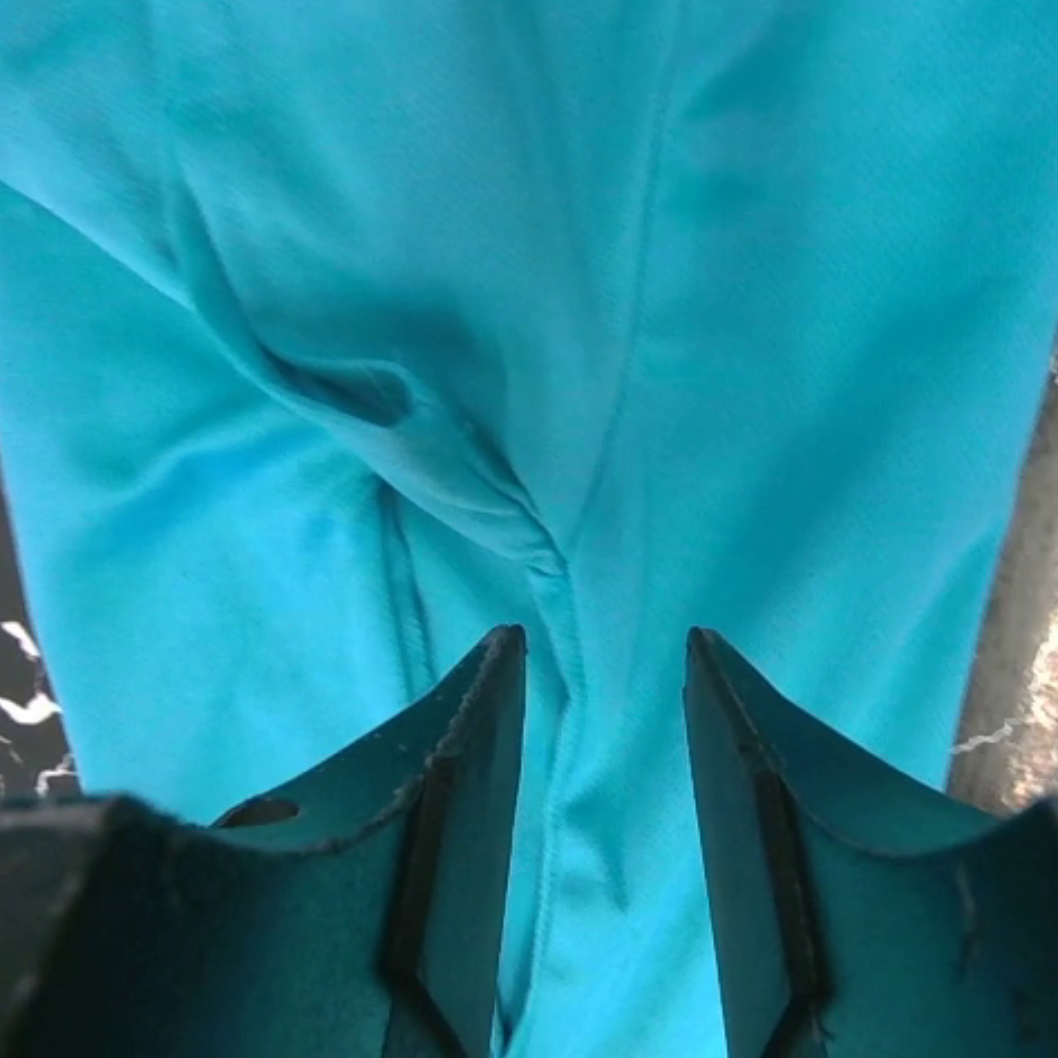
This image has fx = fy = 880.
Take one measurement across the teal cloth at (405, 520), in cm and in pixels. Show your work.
Actual size ~ 21.9 cm
Endpoints: (14, 520), (1007, 520)
Size in the image = 1007 - 14 = 993 px
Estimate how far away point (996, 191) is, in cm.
16.5
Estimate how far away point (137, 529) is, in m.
0.196
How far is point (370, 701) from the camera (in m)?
0.205
